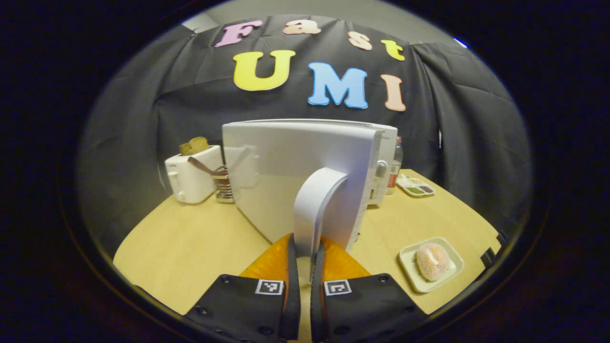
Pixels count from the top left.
1. How far does the spot at pixel (265, 278) lie from the point of view of this shot in cm?
Looks like 7.1 centimeters.
2. Distance of the table at pixel (190, 247) from the lens in cm?
I'd say 23.6 centimeters.
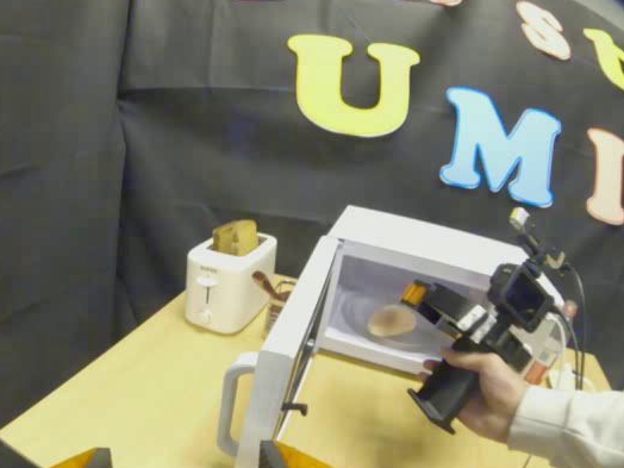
3. How far does the spot at pixel (261, 360) lie from the point of view of this shot in cm?
Looks like 33.1 centimeters.
4. Distance of the white toaster at pixel (229, 282) from the lens in cm?
I'd say 72.7 centimeters.
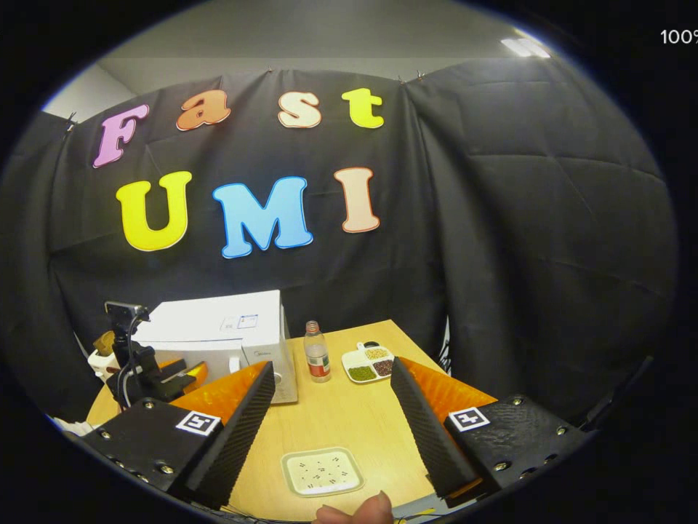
5. How far does the oven at pixel (219, 332) lie from the point of view of this shot in cm?
Looks like 43.2 centimeters.
6. Distance of the divided dish at pixel (368, 364) from the lens in cm?
I'd say 63.4 centimeters.
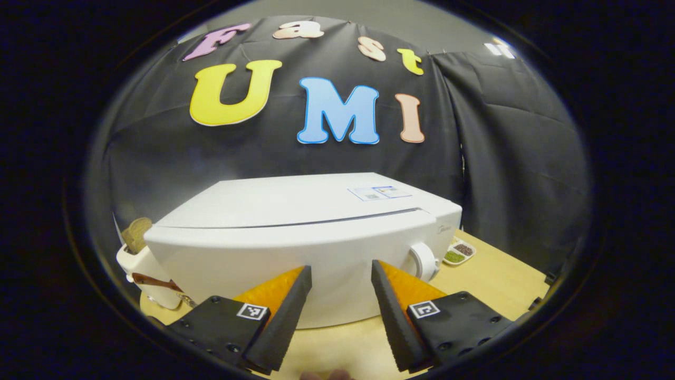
7. How far does the spot at pixel (200, 164) lie from the point of view of this shot in cm?
Looks like 43.3 centimeters.
8. Distance of the microwave oven at pixel (306, 237) from the lens in cm?
I'd say 14.3 centimeters.
